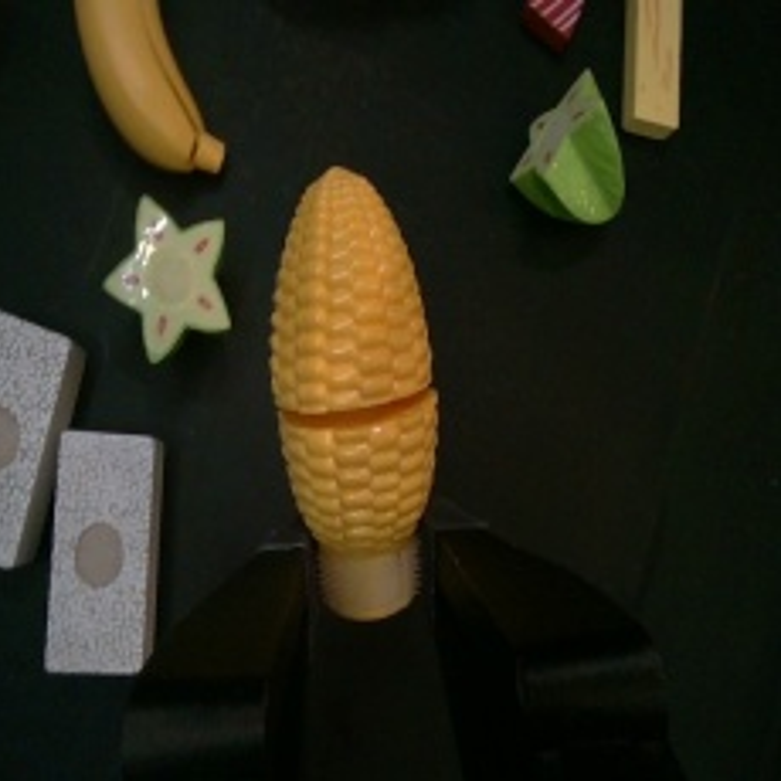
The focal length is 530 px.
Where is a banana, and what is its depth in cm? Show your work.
Pixel: (144, 76)
Edge pixels: (103, 106), (177, 72)
Apparent span = sqrt((177 - 103)^2 + (106 - 72)^2) = 81 px
Real span: about 3.6 cm
Depth = focal length * real span / apparent span = 530 * 3.6 / 81 = 23.6 cm
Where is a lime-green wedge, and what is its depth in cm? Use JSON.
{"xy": [575, 154], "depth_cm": 26.2}
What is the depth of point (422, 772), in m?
0.272
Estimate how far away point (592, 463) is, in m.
0.294
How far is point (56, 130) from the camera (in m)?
0.263
